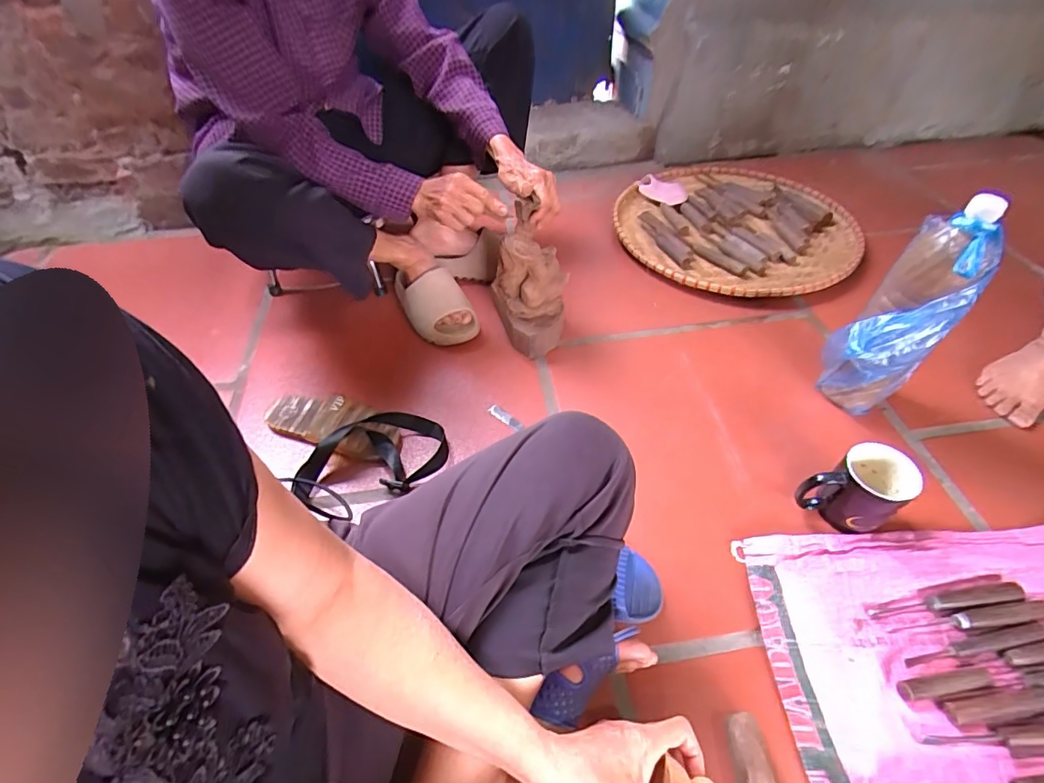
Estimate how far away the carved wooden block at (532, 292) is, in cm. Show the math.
Edge pixels: (527, 225), (524, 356)
Actual size ~ 22.1 cm
Size in pixels = sqrt((527 - 524)**2 + (356 - 225)**2) = 131 px
Focal length ~ 500 px
Depth = focal length * actual size / size in pixels = 500 * 22.1 / 131 = 84.4 cm
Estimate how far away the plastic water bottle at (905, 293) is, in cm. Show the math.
Edge pixels: (1003, 195), (834, 404)
Actual size ~ 36.8 cm
Size in pixels = sqrt((1003 - 834)**2 + (404 - 195)**2) = 269 px
Depth = focal length * actual size / size in pixels = 500 * 36.8 / 269 = 68.4 cm
